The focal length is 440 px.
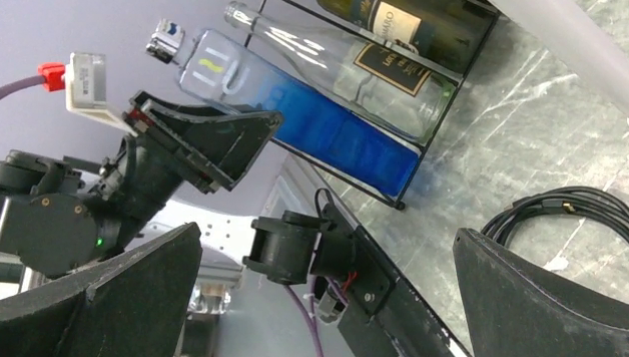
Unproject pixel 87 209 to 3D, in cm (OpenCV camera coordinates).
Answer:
(-16.0, 2.2, 31.8)

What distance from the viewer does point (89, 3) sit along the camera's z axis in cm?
61.8

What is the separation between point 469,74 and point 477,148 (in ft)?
0.326

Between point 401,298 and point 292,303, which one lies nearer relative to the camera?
point 401,298

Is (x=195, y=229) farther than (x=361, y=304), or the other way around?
(x=361, y=304)

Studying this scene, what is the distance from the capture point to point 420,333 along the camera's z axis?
483mm

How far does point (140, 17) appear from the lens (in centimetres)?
64.5

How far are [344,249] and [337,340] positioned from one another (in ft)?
0.428

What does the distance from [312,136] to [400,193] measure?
0.162m

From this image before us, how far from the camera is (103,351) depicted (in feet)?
0.305

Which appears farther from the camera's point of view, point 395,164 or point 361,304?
point 361,304

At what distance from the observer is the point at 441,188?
511mm

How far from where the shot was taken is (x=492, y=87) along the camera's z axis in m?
0.482

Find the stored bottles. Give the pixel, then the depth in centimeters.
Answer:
(381, 17), 48.2 centimeters

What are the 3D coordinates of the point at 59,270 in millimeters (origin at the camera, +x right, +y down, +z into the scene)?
(-178, 64, 314)

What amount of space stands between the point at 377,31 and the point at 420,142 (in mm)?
139

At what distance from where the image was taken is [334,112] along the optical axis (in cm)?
45.4

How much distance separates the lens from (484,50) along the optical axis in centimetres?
50.5
